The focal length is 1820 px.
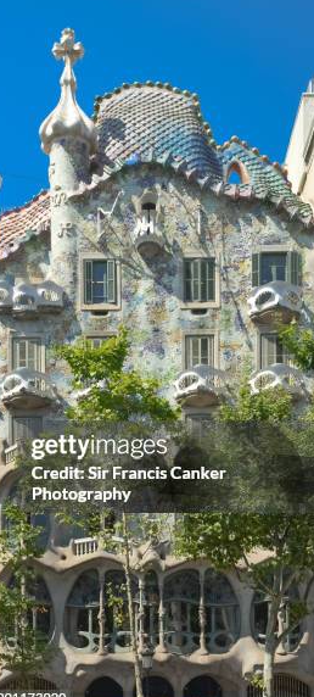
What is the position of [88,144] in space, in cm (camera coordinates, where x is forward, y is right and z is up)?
(6972, -264, 782)

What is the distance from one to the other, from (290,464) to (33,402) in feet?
51.8

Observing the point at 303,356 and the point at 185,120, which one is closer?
the point at 303,356

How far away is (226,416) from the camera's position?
5589cm

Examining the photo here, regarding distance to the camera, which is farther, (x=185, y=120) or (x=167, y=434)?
(x=185, y=120)

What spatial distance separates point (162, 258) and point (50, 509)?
35.5 feet

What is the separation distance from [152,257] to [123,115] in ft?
23.0

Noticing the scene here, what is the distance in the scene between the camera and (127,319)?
6750cm

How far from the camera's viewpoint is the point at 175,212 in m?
68.5

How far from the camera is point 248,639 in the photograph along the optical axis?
6307 cm

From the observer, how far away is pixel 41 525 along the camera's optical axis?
64704 millimetres

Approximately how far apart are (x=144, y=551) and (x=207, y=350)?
840 cm

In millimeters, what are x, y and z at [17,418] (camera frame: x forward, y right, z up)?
(66565, -5099, -2561)

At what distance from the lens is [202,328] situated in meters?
67.4

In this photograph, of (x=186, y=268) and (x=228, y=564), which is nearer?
(x=228, y=564)

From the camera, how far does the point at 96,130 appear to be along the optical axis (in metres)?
70.3

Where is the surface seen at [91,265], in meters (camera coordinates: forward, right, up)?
(68.11, -2.44, 3.12)

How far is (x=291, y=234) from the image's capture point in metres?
68.2

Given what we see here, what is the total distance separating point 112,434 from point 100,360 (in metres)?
3.19

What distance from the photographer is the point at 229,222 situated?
68426 millimetres

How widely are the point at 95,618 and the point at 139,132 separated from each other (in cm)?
1949
